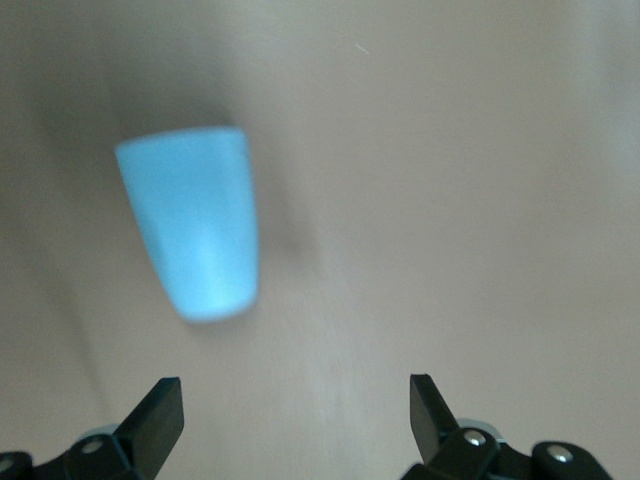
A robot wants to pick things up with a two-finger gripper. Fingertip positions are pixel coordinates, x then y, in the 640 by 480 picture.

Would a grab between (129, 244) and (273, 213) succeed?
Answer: Yes

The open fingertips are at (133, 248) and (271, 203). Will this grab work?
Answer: Yes

